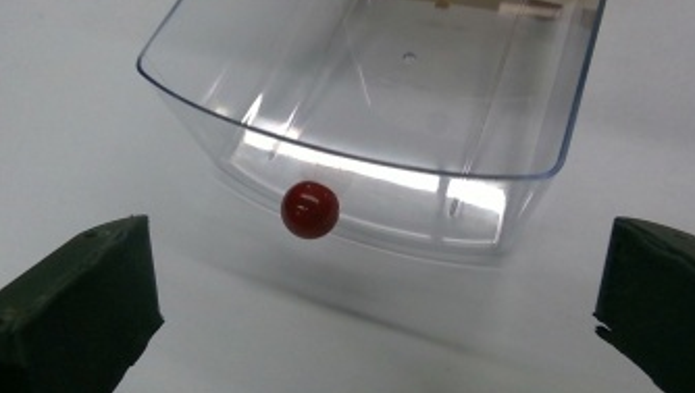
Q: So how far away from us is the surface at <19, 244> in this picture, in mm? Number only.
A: 180
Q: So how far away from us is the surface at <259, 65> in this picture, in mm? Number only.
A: 225
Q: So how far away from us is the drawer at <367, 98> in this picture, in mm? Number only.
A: 205
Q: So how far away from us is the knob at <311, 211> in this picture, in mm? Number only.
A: 139
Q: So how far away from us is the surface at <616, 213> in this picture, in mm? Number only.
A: 163
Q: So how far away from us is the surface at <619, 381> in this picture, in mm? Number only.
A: 132
